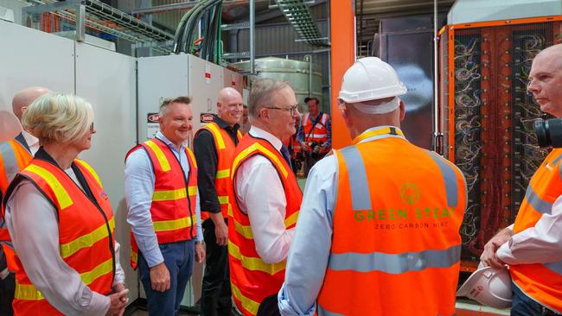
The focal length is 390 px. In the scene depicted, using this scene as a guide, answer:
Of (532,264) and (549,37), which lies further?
(549,37)

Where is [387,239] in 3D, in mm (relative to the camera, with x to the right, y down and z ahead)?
(318, 244, 1155)

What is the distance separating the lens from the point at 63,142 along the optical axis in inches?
59.7

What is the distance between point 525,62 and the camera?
113 inches

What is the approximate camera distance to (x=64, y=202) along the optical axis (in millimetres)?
1432

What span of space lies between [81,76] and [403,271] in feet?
8.41

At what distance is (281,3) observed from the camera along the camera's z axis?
221 inches

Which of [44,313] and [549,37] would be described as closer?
[44,313]

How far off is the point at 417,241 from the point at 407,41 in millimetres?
2948

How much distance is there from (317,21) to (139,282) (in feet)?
30.1

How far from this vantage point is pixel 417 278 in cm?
117

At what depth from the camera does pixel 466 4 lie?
3039 mm

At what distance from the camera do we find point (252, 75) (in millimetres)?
4855

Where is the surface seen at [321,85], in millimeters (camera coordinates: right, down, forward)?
(817, -1467, 7875)

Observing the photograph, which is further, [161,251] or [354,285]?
[161,251]

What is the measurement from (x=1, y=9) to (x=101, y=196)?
1.41 metres

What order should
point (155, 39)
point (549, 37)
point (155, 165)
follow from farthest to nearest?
point (155, 39), point (549, 37), point (155, 165)

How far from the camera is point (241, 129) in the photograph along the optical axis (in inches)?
173

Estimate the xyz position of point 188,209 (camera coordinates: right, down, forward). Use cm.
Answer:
(-59, 33, 246)

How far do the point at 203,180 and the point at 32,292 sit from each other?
59.2 inches

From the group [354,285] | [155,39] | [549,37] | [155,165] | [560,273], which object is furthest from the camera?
[155,39]

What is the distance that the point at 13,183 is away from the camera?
1.39 metres

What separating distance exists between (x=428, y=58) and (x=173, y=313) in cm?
305
